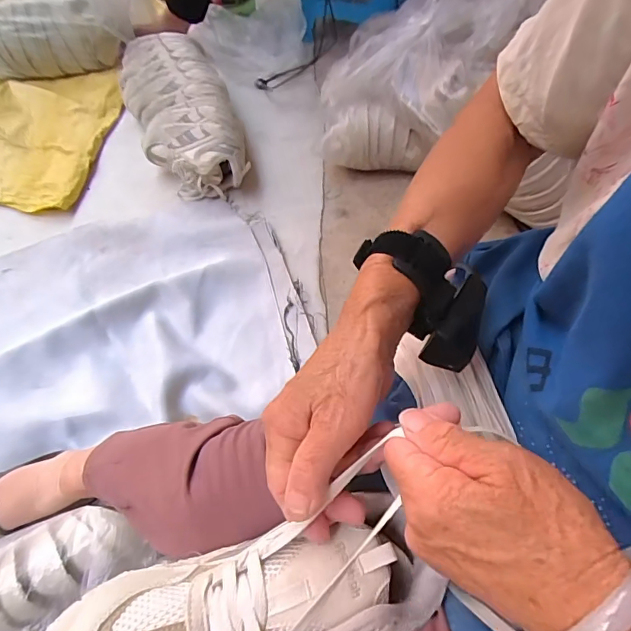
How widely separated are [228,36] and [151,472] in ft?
3.96

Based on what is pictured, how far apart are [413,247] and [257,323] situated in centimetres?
54.6

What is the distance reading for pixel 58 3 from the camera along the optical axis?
111.7 cm

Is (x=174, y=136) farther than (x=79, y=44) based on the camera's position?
No

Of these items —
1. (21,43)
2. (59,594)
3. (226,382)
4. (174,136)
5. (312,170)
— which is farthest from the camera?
(21,43)

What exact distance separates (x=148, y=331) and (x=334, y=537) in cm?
60.0

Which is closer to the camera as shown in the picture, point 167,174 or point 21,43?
point 167,174

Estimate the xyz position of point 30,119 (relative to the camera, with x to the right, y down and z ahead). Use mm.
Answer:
(-730, -502, 1142)

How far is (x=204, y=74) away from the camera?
3.316 feet

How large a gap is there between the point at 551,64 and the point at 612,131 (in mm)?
51

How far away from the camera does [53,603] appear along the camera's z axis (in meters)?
0.47

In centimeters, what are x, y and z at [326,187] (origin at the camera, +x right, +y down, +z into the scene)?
(2.5, -29.0, 101.5)

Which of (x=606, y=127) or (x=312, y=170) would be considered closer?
(x=606, y=127)

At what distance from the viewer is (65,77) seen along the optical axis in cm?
124.6

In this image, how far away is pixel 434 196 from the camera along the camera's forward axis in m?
0.29

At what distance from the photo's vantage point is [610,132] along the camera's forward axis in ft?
0.81

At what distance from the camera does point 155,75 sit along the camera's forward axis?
1035mm

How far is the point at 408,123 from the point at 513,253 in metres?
0.63

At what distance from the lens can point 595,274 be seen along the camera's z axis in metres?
0.23

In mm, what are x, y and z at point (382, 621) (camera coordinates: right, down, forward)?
(38, 172, 251)

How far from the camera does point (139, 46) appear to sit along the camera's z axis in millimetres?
1125

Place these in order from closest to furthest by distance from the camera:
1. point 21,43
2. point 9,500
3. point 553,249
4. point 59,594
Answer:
point 553,249 < point 59,594 < point 9,500 < point 21,43

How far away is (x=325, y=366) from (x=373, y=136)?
778 mm
